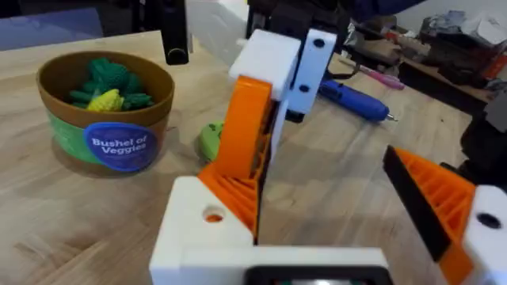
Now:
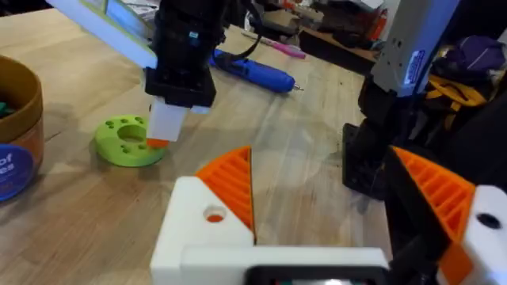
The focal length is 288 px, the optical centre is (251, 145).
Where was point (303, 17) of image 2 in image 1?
[405, 48]
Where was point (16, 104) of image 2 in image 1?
[155, 99]
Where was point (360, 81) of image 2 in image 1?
[466, 121]
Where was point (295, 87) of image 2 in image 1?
[388, 117]
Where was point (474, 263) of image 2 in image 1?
on the gripper
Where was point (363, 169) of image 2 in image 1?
hidden
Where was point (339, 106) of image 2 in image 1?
[437, 144]
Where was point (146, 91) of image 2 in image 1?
hidden
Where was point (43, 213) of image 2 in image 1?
[155, 188]
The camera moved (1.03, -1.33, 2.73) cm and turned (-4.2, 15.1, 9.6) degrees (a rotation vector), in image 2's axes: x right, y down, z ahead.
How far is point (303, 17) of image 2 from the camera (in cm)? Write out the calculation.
In image 1: (405, 48)
Lens distortion: small
Without the rotation = (405, 48) rotated by (4.2, -15.1, -9.6) degrees = (303, 17)
Disparity in x = 303 - 303 = 0 px, too small to triangulate
Depth ≈ 185.0 cm
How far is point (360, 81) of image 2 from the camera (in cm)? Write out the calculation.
In image 1: (466, 121)
Lens distortion: small
Without the rotation = (466, 121) rotated by (4.2, -15.1, -9.6) degrees = (360, 79)
Disparity in y = 79 - 81 = -2 px, too small to triangulate
Depth ≈ 88.4 cm
